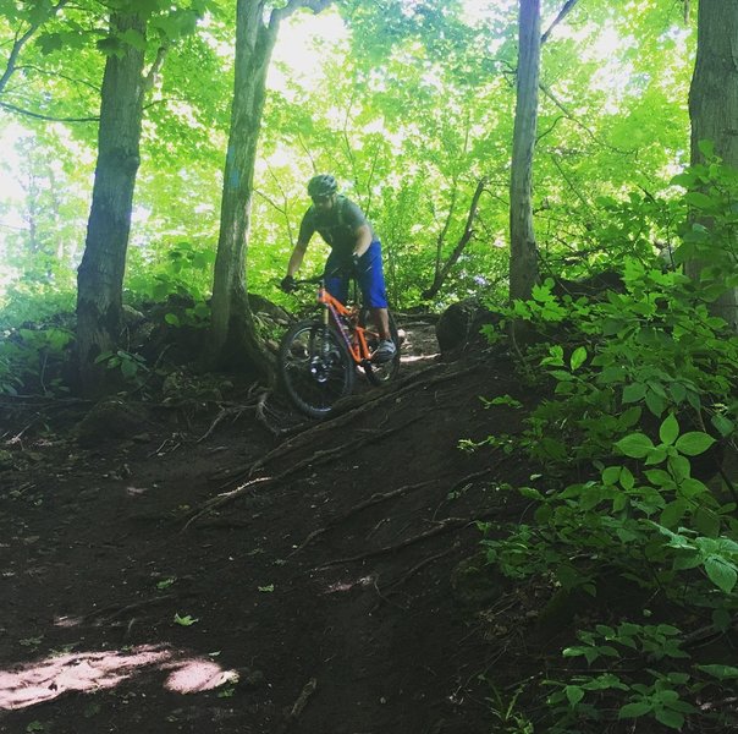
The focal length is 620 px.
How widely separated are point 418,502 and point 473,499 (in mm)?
494

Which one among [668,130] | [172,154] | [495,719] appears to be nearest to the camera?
[495,719]

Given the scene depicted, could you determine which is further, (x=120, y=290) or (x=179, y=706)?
(x=120, y=290)

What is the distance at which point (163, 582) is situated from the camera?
13.3 ft

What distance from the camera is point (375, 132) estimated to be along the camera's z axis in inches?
500

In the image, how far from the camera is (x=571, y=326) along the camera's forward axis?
222 inches

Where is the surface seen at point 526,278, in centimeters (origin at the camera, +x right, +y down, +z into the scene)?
(152, -86, 604)

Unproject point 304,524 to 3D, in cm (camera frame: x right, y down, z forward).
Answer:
(-47, 116, 459)

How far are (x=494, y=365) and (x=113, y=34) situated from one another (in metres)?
4.06

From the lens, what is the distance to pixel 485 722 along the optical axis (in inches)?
83.0

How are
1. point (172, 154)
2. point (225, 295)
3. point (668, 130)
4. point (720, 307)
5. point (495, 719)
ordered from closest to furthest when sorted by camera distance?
1. point (495, 719)
2. point (720, 307)
3. point (225, 295)
4. point (668, 130)
5. point (172, 154)

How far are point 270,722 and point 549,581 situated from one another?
132cm

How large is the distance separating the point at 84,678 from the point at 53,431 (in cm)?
425

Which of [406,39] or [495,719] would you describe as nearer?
[495,719]

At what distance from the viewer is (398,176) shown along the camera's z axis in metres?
12.7

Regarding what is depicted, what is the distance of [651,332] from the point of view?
2000 mm

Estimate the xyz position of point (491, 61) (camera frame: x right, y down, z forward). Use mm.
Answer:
(1841, -4569, 9328)

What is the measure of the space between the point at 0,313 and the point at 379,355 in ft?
18.6

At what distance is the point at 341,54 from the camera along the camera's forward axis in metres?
13.3

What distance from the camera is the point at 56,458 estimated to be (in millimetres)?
6090

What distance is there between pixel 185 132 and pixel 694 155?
1066 centimetres

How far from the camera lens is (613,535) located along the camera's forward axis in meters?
2.09

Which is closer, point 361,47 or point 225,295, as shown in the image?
point 225,295
